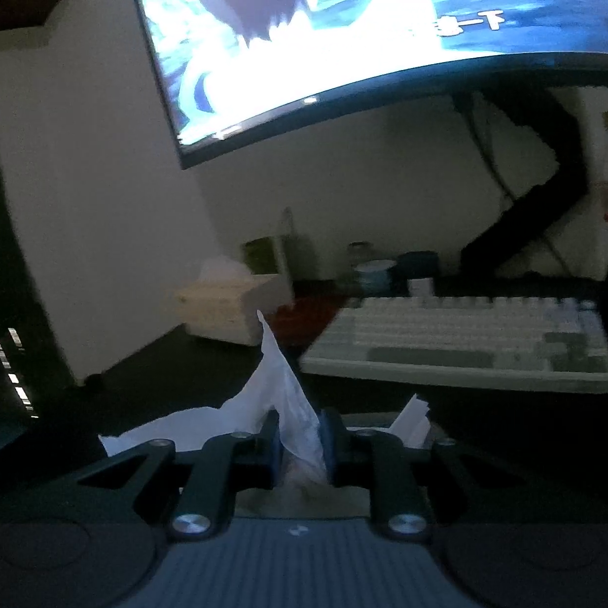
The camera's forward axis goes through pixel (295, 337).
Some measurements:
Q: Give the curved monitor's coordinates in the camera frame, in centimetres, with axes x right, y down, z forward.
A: 8.6, -23.3, 23.5
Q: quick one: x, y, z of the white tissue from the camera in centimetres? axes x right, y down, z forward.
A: -0.4, 2.6, 14.5
